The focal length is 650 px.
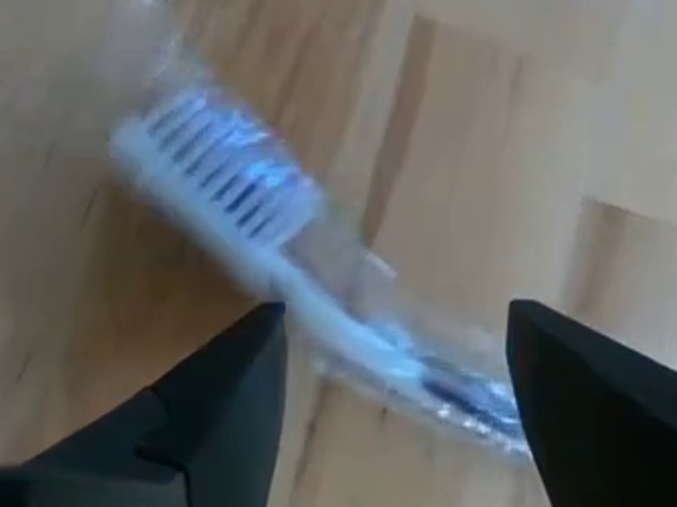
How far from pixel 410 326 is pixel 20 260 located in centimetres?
6.5

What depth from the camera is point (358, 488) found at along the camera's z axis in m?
0.12

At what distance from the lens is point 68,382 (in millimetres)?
101

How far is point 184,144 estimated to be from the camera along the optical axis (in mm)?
95

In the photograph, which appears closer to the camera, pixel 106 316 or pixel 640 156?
pixel 106 316

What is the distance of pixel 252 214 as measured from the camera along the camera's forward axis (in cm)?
9.9

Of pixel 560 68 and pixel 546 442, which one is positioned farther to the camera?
pixel 560 68

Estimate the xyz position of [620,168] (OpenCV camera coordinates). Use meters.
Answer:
(0.059, -0.018, 0.133)

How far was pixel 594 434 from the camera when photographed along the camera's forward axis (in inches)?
3.08

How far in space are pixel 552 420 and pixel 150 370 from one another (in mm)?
61

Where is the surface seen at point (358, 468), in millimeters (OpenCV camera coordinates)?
(4, 38, 117)

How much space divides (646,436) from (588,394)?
0.01 m

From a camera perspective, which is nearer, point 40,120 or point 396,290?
point 40,120

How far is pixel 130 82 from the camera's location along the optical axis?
0.332 feet

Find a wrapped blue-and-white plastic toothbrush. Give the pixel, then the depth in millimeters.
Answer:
(292, 298), 104 millimeters

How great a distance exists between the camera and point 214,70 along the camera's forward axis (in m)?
0.10

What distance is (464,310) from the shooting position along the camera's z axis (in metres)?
0.12

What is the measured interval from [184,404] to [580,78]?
0.332ft
